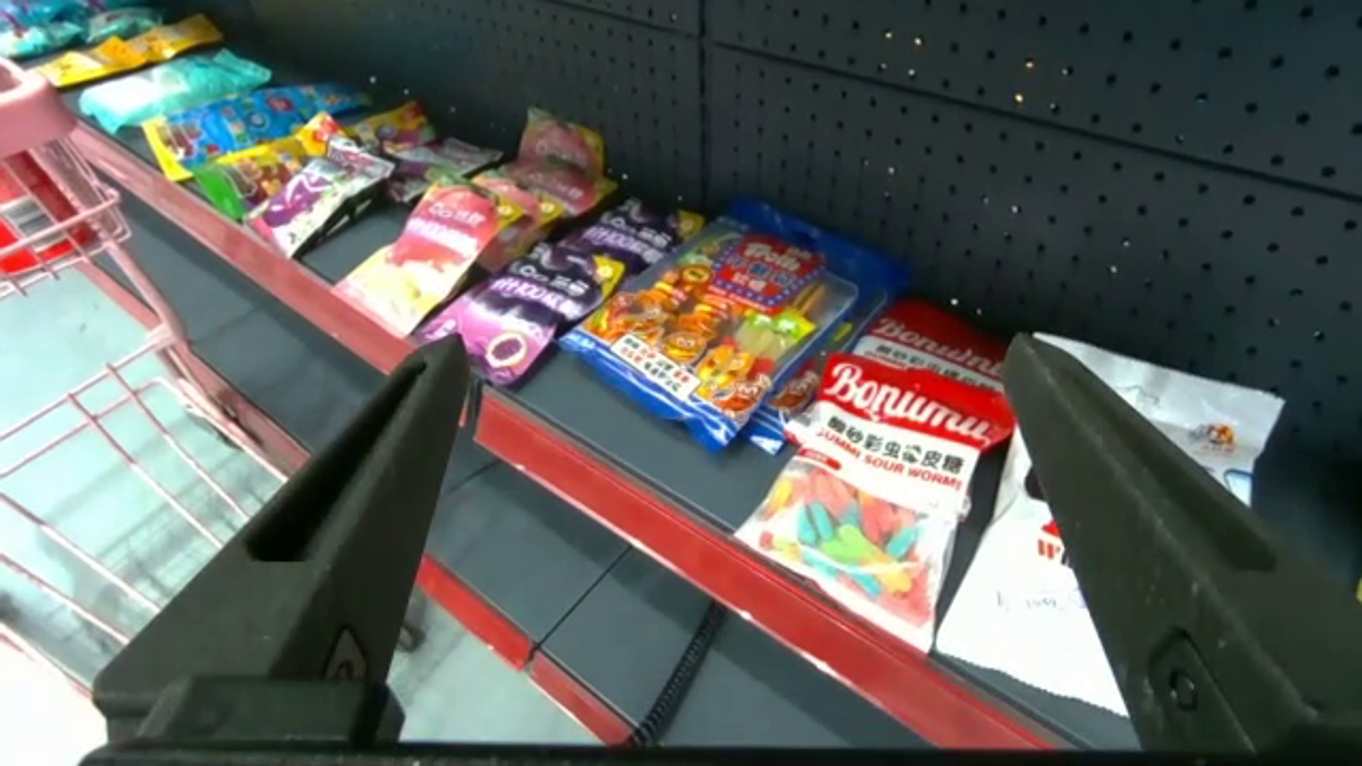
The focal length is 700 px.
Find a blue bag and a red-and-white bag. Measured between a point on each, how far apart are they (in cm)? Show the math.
Blue bag: at (733, 298), depth: about 55.4 cm
Red-and-white bag: at (884, 460), depth: about 43.7 cm
Gap in the image plane: about 14.4 cm
Depth gap = 55.4 - 43.7 = 11.7 cm
Total distance = sqrt(gap in the image plane^2 + depth gap^2) = sqrt(14.4^2 + 11.7^2) = 18.6 cm
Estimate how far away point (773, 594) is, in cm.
43.1
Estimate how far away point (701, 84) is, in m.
0.620
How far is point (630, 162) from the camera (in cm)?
73.5
